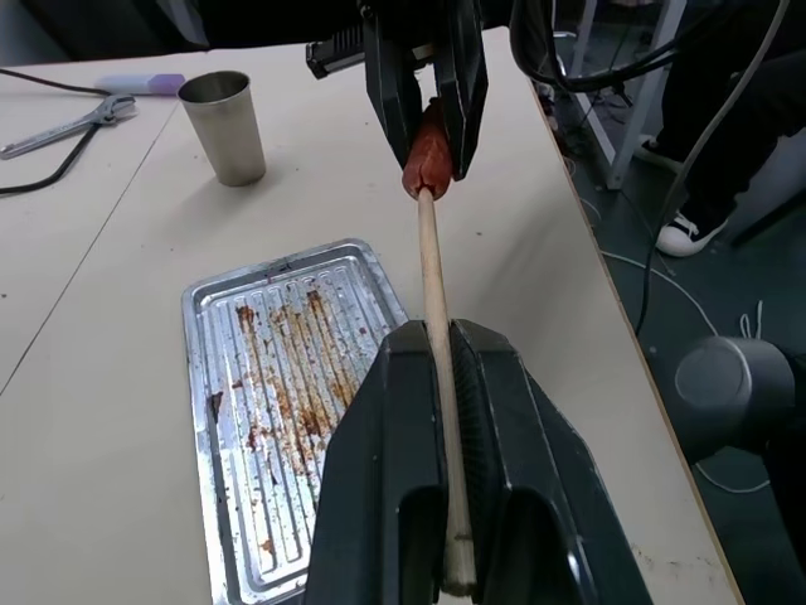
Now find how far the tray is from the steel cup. 24.3 centimeters
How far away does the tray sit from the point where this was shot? 28.8 centimeters
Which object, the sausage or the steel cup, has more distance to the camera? The steel cup
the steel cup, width 5.0 centimeters
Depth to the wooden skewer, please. 10.2 centimeters
